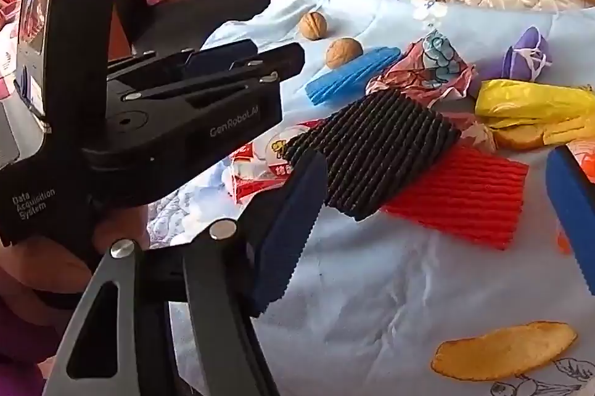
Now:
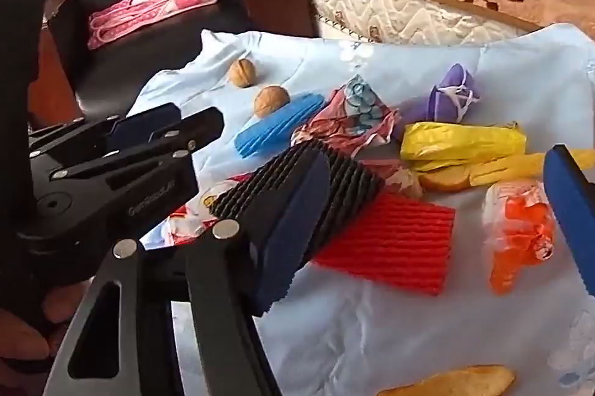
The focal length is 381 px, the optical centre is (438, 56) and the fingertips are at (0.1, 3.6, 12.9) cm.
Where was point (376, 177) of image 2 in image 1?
[454, 128]
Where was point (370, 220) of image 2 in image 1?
[444, 171]
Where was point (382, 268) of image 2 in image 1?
[453, 219]
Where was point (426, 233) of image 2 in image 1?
[499, 187]
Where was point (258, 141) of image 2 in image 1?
[330, 89]
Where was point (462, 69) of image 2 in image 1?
[536, 33]
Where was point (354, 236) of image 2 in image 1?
[427, 186]
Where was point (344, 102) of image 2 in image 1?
[422, 55]
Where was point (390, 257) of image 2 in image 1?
[461, 208]
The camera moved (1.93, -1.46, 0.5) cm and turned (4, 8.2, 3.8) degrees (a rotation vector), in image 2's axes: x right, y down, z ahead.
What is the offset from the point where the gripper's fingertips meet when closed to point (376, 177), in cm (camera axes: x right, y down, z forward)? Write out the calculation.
In image 1: (454, 128)
Lens distortion: too large to triangulate
Depth ≈ 23.6 cm
Right of the camera ≈ -4.0 cm
Down from the camera ≈ 7.8 cm
Offset = (right, down, depth) − fingertips = (-4.0, 7.8, 23.6) − (0.1, 3.6, 12.9) = (-4.1, 4.2, 10.7) cm
Between the fingers? no
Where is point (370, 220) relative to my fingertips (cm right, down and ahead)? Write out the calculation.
In image 1: (444, 171)
Lens distortion: too large to triangulate
Depth ≈ 21.9 cm
Right of the camera ≈ -4.2 cm
Down from the camera ≈ 10.3 cm
Offset = (right, down, depth) − fingertips = (-4.2, 10.3, 21.9) − (0.1, 3.6, 12.9) = (-4.3, 6.7, 9.0) cm
Between the fingers? no
